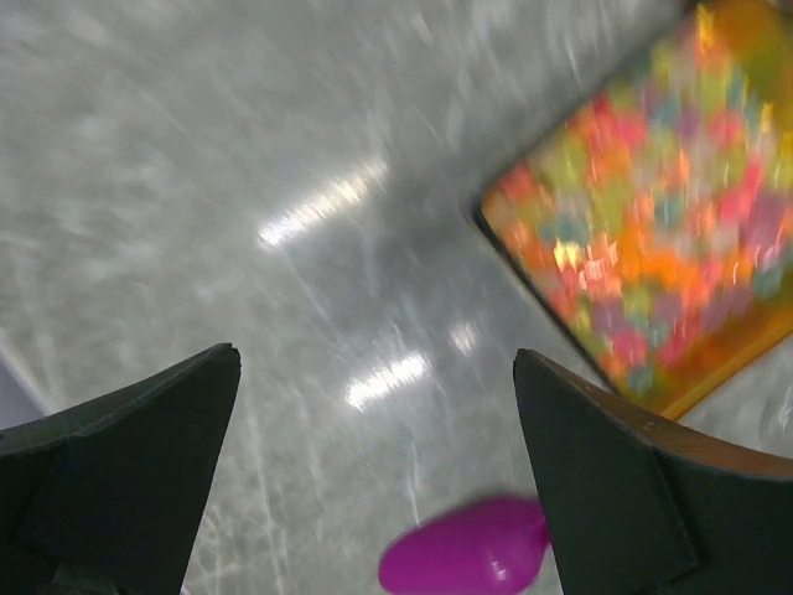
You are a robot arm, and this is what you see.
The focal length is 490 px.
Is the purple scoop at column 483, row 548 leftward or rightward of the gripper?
right
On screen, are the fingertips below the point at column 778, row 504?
no
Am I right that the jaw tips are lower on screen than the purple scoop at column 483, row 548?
no
